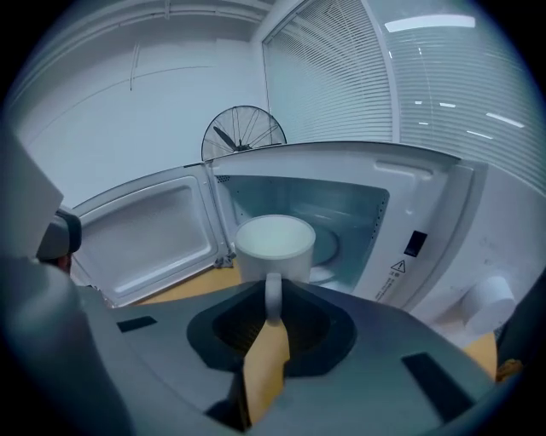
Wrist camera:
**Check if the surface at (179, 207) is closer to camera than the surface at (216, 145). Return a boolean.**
True

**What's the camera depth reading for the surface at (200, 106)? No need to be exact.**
884mm

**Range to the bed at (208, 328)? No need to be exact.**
Bed not visible

